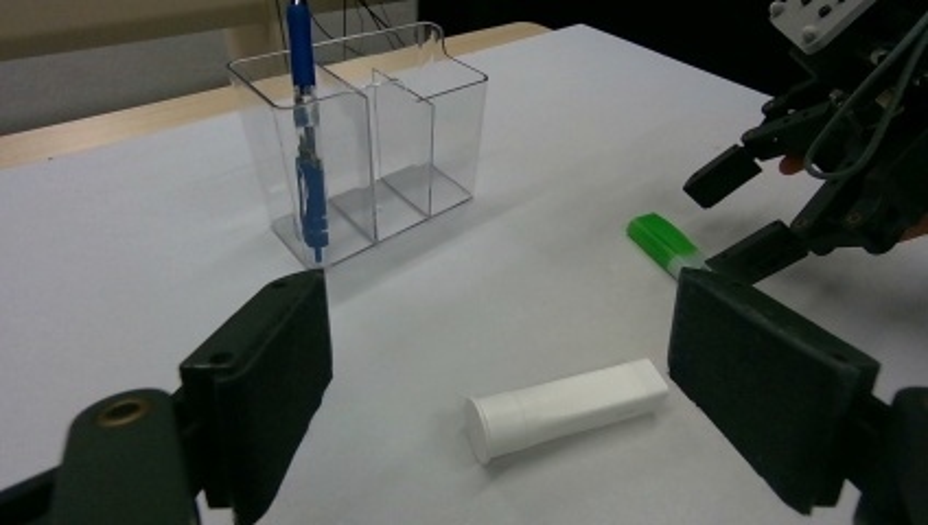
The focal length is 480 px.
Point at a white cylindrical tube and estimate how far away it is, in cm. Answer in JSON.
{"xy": [517, 418], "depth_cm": 19.2}
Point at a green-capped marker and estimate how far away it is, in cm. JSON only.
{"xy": [655, 235], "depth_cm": 29.9}
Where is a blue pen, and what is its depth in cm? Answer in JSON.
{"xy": [311, 173], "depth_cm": 23.0}
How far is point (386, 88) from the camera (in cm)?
22.9
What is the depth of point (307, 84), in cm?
24.6
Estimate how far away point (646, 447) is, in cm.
21.1
